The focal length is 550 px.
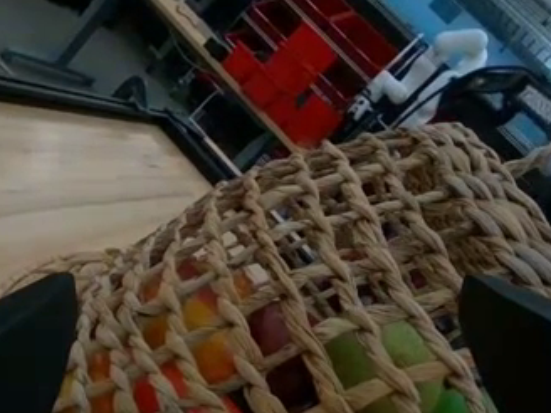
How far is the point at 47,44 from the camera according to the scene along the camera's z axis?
3231mm

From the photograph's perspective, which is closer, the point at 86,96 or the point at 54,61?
the point at 86,96

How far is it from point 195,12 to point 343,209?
295.2cm

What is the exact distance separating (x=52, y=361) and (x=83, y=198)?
407 mm

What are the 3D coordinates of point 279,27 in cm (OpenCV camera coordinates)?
(2.9, -156.5, 477.9)

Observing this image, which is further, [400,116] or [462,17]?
[462,17]

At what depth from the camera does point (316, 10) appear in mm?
4738

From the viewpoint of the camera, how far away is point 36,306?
0.08 m

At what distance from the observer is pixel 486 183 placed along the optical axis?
248 mm

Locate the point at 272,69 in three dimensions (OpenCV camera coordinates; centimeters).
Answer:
(-1.5, -57.9, 231.3)

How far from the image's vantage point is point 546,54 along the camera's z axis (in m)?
4.45

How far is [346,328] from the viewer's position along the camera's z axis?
0.19 meters

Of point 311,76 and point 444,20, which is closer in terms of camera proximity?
point 311,76

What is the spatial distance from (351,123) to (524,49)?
2669 millimetres

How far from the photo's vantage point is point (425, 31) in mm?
4721

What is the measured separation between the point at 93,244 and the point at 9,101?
0.18 meters

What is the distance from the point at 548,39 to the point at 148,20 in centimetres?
320.2

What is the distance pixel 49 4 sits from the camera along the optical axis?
3.84 meters

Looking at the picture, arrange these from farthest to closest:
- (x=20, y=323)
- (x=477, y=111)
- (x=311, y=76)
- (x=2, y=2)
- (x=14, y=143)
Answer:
(x=2, y=2), (x=311, y=76), (x=477, y=111), (x=14, y=143), (x=20, y=323)

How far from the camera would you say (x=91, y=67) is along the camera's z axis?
340.7cm

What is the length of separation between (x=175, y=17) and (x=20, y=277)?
7.708ft

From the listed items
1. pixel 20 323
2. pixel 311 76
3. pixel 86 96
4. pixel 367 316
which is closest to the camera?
pixel 20 323

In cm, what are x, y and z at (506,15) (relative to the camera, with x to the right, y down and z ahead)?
(184.9, -153.6, 453.3)
